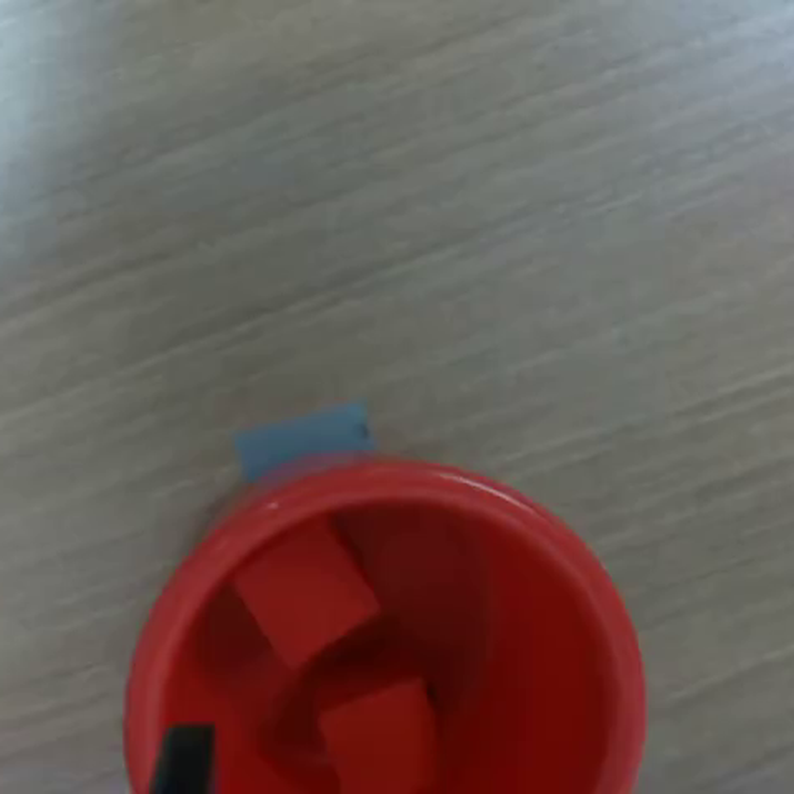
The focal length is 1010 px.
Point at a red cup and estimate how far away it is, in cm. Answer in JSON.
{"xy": [384, 627], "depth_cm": 25.3}
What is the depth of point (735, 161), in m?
0.254
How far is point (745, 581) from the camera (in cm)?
26.6
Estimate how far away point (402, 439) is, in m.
0.255
